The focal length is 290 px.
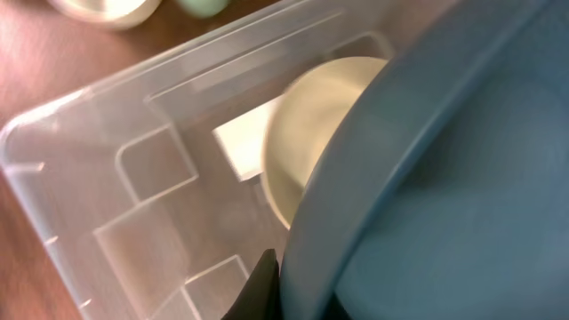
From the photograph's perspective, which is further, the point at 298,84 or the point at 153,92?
the point at 153,92

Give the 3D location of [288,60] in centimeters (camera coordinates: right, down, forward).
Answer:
(0.8, -12.2, 35.9)

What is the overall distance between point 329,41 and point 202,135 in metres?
0.199

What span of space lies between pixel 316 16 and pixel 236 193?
0.244m

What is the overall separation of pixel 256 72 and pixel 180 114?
0.105m

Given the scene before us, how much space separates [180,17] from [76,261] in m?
0.310

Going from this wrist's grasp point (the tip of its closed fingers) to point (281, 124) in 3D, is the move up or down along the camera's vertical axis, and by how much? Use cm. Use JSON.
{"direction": "up", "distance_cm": 7.0}

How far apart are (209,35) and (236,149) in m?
0.144

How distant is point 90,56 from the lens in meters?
0.334

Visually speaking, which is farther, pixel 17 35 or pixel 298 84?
pixel 17 35

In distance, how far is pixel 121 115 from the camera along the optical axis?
13.22 inches

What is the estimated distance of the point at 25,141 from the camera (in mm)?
324

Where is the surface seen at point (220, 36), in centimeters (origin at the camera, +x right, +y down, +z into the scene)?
(-7.6, -15.1, 35.1)

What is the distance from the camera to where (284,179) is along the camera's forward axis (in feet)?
1.046

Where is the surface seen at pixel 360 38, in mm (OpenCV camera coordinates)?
(101, -155, 371)

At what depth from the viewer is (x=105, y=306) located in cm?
32.6

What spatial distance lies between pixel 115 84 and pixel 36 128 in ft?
0.328

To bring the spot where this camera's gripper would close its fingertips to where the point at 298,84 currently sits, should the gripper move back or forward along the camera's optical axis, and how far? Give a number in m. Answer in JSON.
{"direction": "forward", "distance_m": 0.194}

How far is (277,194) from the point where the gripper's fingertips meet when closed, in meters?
0.213

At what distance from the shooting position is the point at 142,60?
34.1cm

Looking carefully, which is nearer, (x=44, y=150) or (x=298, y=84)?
(x=298, y=84)

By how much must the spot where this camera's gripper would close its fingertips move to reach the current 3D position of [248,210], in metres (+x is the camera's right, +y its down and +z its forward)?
(-0.040, 0.026, 0.252)

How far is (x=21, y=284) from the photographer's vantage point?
1.045 feet

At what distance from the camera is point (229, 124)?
13.63 inches

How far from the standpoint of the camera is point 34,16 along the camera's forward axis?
329 millimetres
